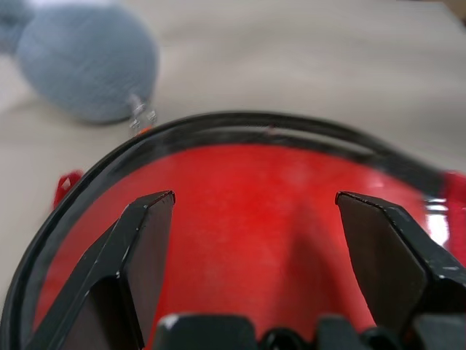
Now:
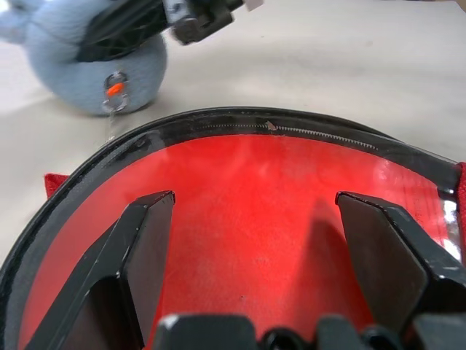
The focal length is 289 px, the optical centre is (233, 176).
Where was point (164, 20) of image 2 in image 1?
moved
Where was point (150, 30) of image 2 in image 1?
moved
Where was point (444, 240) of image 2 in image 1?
hidden
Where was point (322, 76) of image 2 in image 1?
[317, 78]
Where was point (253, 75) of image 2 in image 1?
[248, 77]
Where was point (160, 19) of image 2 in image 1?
moved
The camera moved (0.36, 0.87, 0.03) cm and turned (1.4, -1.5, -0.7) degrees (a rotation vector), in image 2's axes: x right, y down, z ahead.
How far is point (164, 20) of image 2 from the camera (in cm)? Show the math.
In image 1: it moved, so can't triangulate
Estimated depth ≈ 15.0 cm
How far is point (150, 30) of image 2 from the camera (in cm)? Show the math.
In image 1: it moved, so can't triangulate
Estimated depth ≈ 15.3 cm
